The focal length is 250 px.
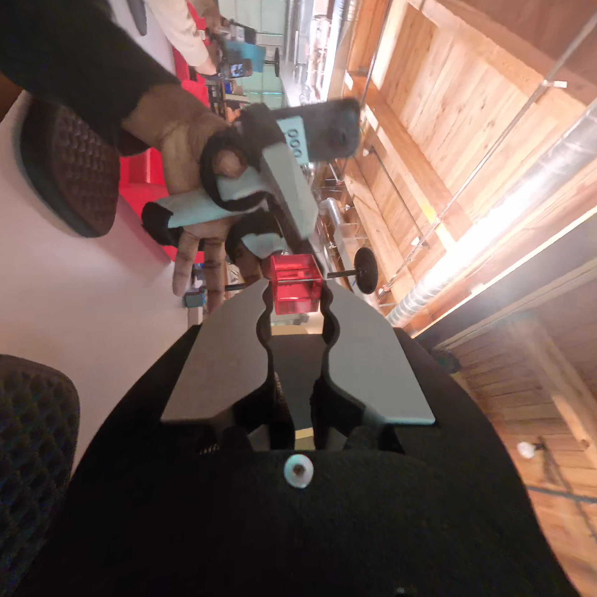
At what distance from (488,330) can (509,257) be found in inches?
35.78

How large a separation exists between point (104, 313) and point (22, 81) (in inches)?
9.24

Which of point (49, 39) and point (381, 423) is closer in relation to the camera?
point (381, 423)

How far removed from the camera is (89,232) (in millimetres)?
301

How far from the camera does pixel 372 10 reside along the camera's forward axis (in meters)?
3.83

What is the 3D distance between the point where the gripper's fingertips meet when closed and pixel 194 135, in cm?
14.5

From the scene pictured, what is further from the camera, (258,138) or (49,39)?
(49,39)

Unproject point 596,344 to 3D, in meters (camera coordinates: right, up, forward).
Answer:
(2.303, -0.355, 1.938)

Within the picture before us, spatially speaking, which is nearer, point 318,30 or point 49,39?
point 49,39

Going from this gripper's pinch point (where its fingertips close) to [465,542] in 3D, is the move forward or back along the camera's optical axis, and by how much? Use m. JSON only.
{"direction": "back", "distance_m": 0.103}

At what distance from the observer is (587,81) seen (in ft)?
5.85

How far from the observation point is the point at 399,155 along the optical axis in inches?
131.78

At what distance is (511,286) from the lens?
65.45 inches

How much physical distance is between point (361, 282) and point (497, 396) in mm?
2185

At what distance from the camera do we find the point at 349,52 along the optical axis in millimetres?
3872

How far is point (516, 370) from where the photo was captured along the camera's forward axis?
2569mm

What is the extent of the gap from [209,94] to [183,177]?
5166 millimetres

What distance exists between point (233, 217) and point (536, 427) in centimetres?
353.0

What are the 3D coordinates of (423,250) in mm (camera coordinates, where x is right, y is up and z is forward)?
(1826, 701, 3655)

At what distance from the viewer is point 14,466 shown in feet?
0.56

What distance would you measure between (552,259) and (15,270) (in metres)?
2.08

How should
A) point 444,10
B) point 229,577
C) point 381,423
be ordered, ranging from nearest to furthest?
point 229,577 < point 381,423 < point 444,10

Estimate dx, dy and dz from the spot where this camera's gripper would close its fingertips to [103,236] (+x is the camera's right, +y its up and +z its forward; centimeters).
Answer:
(-27.1, 7.8, 20.5)

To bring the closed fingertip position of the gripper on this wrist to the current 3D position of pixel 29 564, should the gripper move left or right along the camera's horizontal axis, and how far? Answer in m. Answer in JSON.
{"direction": "left", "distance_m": 0.185}

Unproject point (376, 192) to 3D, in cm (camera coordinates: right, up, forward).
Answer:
(146.3, 198.9, 470.6)

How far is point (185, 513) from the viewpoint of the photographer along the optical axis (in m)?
0.04

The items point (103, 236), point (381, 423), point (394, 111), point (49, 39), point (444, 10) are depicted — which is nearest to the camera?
point (381, 423)
